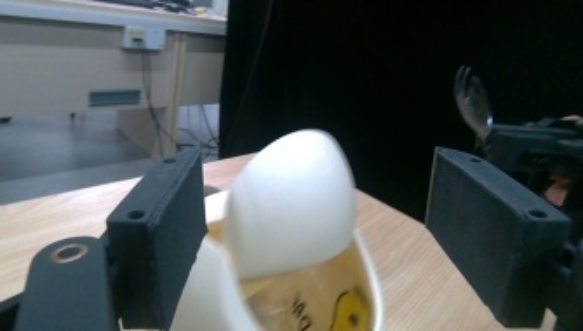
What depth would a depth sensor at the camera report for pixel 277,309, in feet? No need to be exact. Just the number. 1
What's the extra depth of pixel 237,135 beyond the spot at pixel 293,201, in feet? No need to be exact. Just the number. 5
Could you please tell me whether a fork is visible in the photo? Yes, a fork can be seen on the right side of the photo.
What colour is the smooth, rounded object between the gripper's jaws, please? The smooth, rounded object is white.
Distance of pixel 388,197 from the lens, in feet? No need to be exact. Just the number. 5
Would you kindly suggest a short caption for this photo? Robot gripper over a container on a wooden table
